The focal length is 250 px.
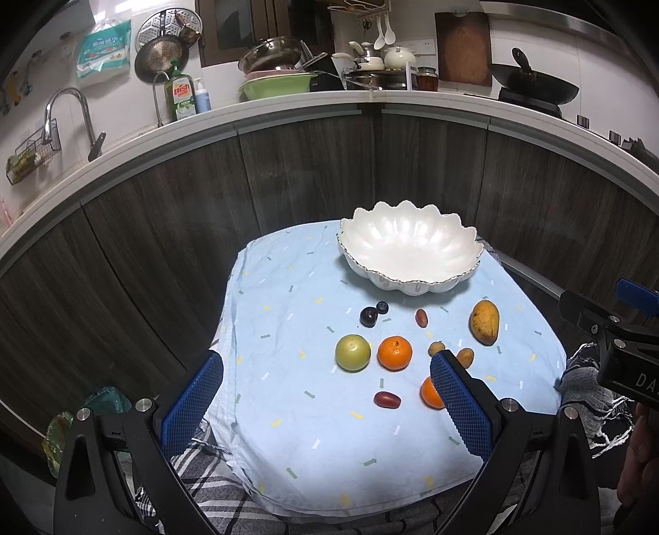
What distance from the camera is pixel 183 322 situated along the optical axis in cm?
63.5

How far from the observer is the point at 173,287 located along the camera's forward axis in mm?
572

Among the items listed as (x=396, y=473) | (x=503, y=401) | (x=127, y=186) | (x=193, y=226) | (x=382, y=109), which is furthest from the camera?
(x=382, y=109)

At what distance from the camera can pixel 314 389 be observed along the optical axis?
1.013ft

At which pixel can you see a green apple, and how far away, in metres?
[352,353], 0.309 metres

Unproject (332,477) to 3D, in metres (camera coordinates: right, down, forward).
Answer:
(0.007, 0.218, 0.217)

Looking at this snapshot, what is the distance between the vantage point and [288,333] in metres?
0.385

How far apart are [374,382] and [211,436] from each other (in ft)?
0.730

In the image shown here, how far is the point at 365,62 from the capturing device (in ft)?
2.958

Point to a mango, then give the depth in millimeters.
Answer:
(485, 322), 323 millimeters

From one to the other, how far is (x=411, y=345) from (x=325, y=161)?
1.839ft

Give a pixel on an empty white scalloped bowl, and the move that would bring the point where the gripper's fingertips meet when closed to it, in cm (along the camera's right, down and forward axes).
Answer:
(412, 255), offset (17.8, -8.4, 37.2)

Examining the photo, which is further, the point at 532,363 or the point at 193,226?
the point at 193,226

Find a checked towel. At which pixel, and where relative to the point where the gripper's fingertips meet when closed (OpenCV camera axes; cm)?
(214, 482), offset (-12.9, 20.0, 7.1)

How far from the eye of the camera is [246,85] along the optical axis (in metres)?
0.703

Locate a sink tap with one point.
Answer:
(87,118)

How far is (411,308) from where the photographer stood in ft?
1.321

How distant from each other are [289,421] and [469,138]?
68.9 cm

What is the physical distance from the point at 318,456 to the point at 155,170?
1.931 feet

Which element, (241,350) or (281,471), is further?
(241,350)

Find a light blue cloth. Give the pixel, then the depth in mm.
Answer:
(297, 412), 285 mm

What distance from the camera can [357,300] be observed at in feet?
1.409

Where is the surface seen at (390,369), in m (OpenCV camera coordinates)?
(0.087, 0.122, 0.321)
